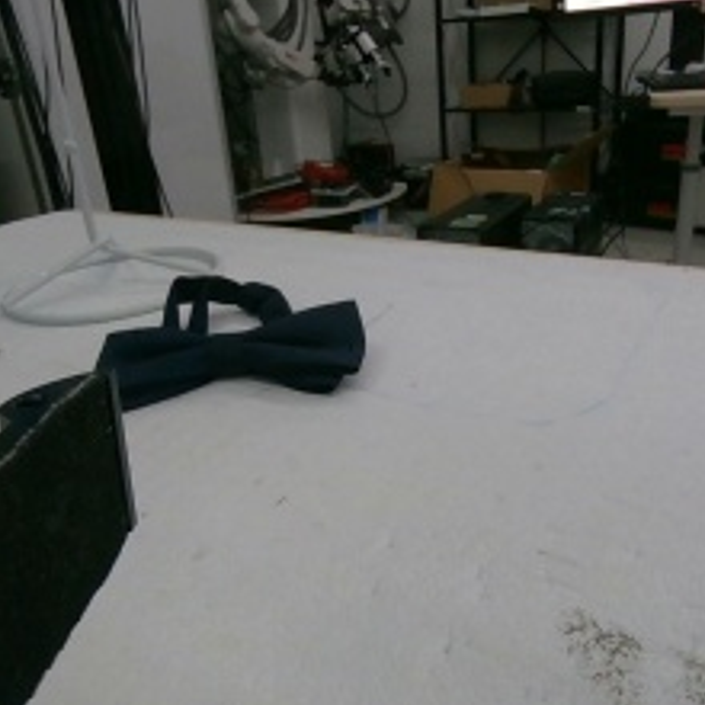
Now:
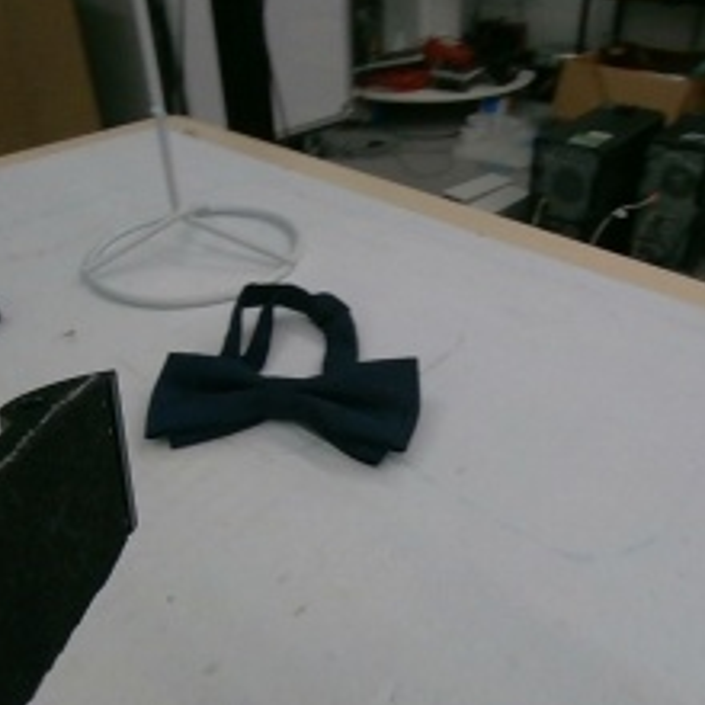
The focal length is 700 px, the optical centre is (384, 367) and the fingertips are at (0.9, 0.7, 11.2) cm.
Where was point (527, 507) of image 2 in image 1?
[482, 400]
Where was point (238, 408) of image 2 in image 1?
[186, 364]
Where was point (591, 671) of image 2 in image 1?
[574, 492]
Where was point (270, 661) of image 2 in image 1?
[260, 539]
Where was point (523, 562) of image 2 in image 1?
[489, 434]
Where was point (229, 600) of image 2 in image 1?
[206, 506]
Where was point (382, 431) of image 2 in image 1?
[334, 358]
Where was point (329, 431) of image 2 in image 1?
[280, 374]
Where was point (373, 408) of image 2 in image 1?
[321, 344]
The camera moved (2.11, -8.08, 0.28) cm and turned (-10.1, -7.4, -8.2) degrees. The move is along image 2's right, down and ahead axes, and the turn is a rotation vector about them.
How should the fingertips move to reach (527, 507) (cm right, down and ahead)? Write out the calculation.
Same point in image 1: (482, 400)
Lens distortion: small
Without the rotation = (482, 400) rotated by (10.1, 7.4, 8.2) degrees = (580, 296)
Disparity in y = 296 − 507 = -211 px
Pixels from centre = 296 − 367 = -71 px
Depth = (focal length × move down − pixels from centre × move ahead) ÷ disparity = (700 × (-8.08) − (-71) × 0.28) ÷ (-211) = (-5656 − (-19.88)) ÷ (-211) = -5636.12 ÷ (-211) = 26.7 cm
Right of the camera = (x − centre x) × depth ÷ focal length = (527 − 384) × 26.7 ÷ 700 = 5.5 cm
Down from the camera = (y − centre y) × depth ÷ focal length = (507 − 367) × 26.7 ÷ 700 = 5.3 cm
From the fingertips = (right, down, depth) − fingertips = (5.5, 5.3, 26.7) − (0.9, 0.7, 11.2) = (4.6, 4.6, 15.5) cm
Between the fingers? no
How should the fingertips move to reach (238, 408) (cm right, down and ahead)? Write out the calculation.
Same point in image 1: (186, 364)
Lens distortion: small
Without the rotation = (186, 364) rotated by (10.1, 7.4, 8.2) degrees = (289, 219)
Disparity in y = 219 − 408 = -189 px
Pixels from centre = 219 − 367 = -148 px
Depth = (focal length × move down − pixels from centre × move ahead) ÷ disparity = (700 × (-8.08) − (-148) × 0.28) ÷ (-189) = (-5656 − (-41.44)) ÷ (-189) = -5614.56 ÷ (-189) = 29.7 cm
Right of the camera = (x − centre x) × depth ÷ focal length = (238 − 384) × 29.7 ÷ 700 = -6.2 cm
Down from the camera = (y − centre y) × depth ÷ focal length = (408 − 367) × 29.7 ÷ 700 = 1.7 cm
From the fingertips = (right, down, depth) − fingertips = (-6.2, 1.7, 29.7) − (0.9, 0.7, 11.2) = (-7.1, 1.0, 18.5) cm
Between the fingers? no
